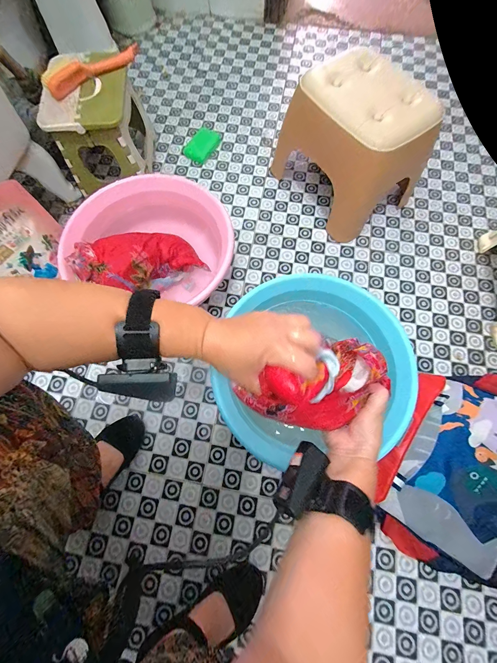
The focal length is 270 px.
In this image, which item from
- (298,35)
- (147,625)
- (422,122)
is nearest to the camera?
(147,625)

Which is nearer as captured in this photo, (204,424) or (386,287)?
(204,424)

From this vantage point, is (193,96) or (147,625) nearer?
(147,625)

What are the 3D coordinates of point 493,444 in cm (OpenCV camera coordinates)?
(39.0, 18.0, 42.2)

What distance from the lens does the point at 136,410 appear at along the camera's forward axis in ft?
1.85

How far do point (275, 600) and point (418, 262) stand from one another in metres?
0.73

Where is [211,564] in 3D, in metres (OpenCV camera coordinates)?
(-0.069, 0.429, 0.488)

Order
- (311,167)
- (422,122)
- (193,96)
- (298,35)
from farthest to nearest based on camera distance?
(298,35)
(193,96)
(311,167)
(422,122)

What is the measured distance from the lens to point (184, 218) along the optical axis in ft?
2.13

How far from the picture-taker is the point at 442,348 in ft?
1.98

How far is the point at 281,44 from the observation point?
3.128 feet

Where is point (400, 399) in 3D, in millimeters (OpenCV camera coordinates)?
(259, 116, 450)

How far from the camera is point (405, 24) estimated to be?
1010 mm

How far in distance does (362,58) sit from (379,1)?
93.1 centimetres

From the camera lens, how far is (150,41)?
0.97 m

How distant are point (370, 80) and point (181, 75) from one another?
0.68m

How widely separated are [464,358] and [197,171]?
33.09 inches

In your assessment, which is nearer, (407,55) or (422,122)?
(422,122)

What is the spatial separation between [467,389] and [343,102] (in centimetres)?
60.4

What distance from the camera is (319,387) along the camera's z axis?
0.27 meters

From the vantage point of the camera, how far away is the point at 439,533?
0.44 meters

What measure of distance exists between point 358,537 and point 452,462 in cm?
30.5

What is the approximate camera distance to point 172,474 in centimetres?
53.2
